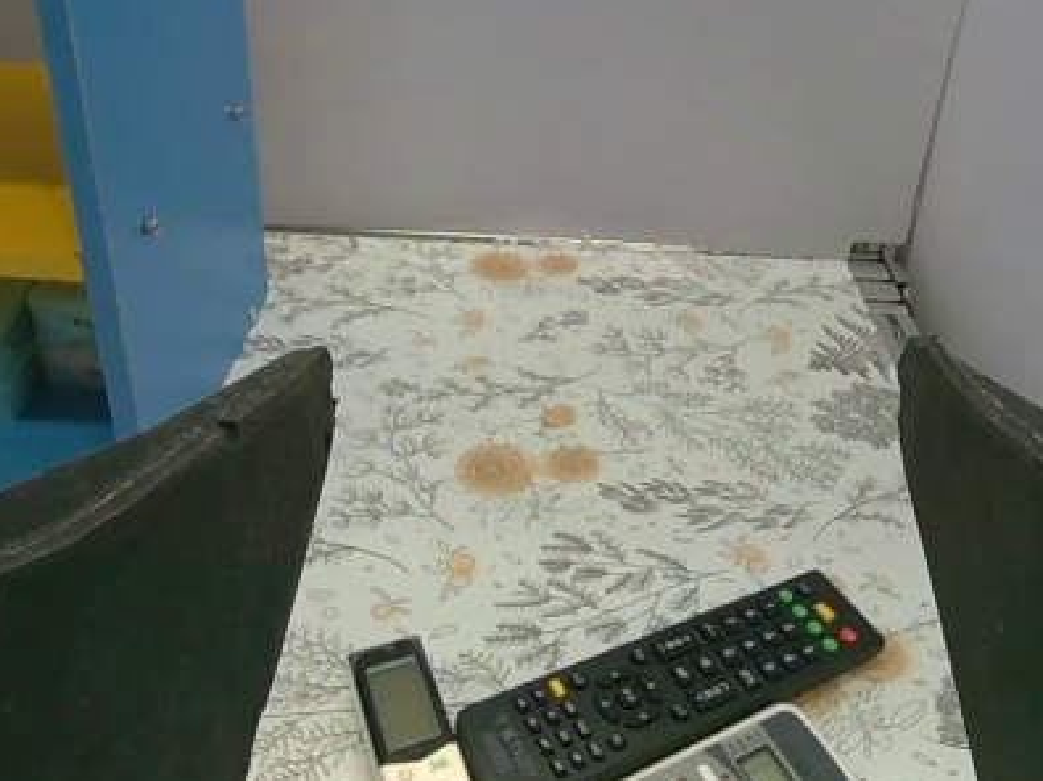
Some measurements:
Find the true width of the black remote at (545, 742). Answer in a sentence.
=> The black remote at (545, 742) measures 4.6 cm across.
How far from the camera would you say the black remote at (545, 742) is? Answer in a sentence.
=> Relative to the camera, the black remote at (545, 742) sits at a depth of 37.4 cm.
